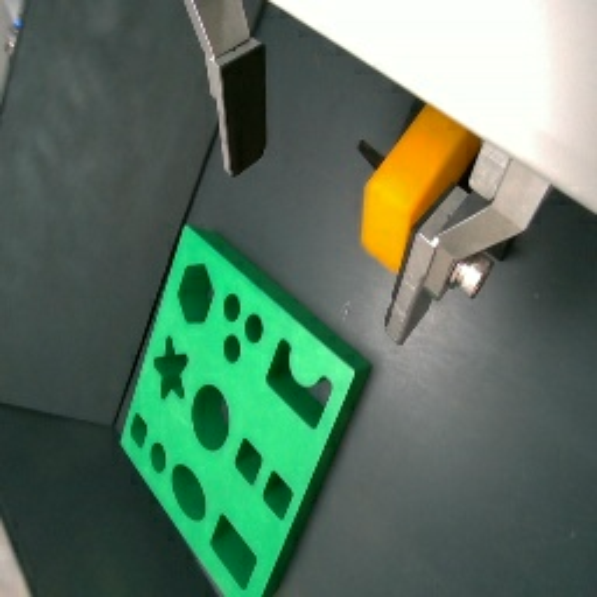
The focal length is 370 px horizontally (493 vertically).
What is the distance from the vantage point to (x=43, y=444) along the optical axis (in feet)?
1.57

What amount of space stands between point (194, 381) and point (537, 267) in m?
0.33

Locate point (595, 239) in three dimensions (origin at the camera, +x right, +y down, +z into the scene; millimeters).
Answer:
(229, -35, 272)

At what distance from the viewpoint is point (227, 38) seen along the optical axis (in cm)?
11.9

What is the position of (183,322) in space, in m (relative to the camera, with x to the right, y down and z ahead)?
(-0.122, 0.018, 0.409)

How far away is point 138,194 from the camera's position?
44.9 centimetres

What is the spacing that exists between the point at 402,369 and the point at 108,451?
1.366 ft

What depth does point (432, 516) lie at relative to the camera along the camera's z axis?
32.6 centimetres

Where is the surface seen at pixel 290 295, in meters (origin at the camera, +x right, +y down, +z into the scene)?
(-0.001, -0.005, 0.400)

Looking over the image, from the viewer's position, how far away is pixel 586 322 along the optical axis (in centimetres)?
27.4

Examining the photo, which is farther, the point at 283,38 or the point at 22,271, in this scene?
the point at 22,271

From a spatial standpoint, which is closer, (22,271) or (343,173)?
(343,173)

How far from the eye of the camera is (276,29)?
1.357ft

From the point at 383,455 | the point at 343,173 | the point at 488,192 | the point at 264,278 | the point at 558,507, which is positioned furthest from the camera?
the point at 264,278

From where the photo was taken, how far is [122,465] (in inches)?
19.97

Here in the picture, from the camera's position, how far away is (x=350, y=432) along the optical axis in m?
0.36

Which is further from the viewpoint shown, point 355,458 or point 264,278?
point 264,278

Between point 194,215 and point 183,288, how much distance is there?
88 mm

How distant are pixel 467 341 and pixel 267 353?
18.1 cm

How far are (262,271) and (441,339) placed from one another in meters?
0.20

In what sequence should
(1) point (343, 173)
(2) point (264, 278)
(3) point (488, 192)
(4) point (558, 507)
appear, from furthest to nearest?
(2) point (264, 278)
(1) point (343, 173)
(4) point (558, 507)
(3) point (488, 192)

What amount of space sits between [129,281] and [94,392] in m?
0.14

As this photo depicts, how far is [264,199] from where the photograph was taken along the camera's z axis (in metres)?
0.42
